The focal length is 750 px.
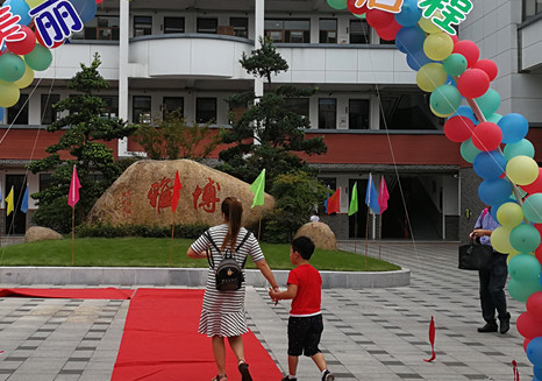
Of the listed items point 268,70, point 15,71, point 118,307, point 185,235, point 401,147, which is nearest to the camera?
point 15,71

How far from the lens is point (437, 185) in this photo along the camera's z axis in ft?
125

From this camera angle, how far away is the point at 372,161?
36330 mm

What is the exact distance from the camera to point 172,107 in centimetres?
3699

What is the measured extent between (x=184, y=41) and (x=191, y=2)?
14.4ft

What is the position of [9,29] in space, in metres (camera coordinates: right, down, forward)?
(-2.49, -1.53, 6.84)

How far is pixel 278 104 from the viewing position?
2660 cm

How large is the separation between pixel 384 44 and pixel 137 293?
24458mm

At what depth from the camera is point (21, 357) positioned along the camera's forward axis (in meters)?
8.86

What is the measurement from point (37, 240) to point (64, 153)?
43.4 feet

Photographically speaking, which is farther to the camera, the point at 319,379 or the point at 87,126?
the point at 87,126

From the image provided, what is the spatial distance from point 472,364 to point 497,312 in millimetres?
3160

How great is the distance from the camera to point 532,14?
3026 cm

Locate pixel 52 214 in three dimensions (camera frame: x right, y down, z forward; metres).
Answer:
(-7.30, 0.83, 24.49)

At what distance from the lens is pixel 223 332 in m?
7.29

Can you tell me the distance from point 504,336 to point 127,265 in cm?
853

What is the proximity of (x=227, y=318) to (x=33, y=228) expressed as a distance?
16.9 m

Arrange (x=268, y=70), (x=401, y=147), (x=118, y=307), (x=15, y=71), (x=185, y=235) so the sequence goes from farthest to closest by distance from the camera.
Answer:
1. (x=401, y=147)
2. (x=268, y=70)
3. (x=185, y=235)
4. (x=118, y=307)
5. (x=15, y=71)

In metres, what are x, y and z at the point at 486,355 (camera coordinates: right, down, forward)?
(2.69, 2.06, 9.88)

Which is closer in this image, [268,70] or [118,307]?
[118,307]

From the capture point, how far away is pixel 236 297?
289 inches

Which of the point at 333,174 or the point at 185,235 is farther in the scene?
the point at 333,174

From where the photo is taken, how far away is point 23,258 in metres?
17.4
